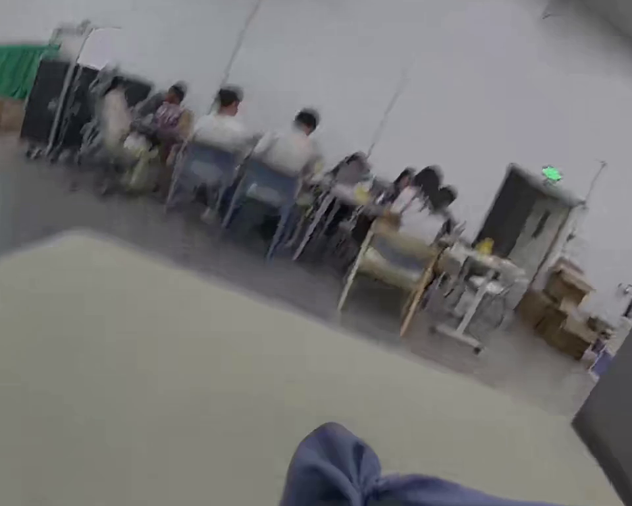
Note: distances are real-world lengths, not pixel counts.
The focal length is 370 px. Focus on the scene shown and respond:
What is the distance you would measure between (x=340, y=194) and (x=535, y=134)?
3926 mm

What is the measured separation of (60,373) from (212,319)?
1.479 feet

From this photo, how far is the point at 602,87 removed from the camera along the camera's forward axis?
15.600 feet

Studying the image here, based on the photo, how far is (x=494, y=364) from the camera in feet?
9.432

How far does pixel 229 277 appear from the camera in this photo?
2.577 meters

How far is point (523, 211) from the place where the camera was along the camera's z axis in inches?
235.04

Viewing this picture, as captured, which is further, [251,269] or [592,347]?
[592,347]

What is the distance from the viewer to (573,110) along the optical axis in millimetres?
4945

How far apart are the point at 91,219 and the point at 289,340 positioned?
2.475m

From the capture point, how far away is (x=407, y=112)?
5315 mm

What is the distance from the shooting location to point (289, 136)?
288.8cm

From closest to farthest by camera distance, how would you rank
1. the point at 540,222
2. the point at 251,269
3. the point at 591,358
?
1. the point at 251,269
2. the point at 591,358
3. the point at 540,222

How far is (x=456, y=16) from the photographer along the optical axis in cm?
487.4

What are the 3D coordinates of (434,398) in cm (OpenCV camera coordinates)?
(33.7, 40.6, 96.5)

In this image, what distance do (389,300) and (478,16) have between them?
4.764 meters

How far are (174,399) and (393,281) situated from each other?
7.422ft

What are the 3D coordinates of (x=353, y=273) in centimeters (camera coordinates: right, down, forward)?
(28.0, 14.7, 277.0)

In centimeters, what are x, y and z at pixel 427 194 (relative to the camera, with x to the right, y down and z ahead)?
(80.1, -44.6, 265.8)

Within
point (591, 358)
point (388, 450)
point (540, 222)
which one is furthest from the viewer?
point (540, 222)

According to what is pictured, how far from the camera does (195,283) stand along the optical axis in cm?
114.7

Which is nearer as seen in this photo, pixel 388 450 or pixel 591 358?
pixel 388 450

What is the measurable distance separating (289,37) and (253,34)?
55.3 centimetres

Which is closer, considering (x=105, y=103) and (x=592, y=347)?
(x=105, y=103)
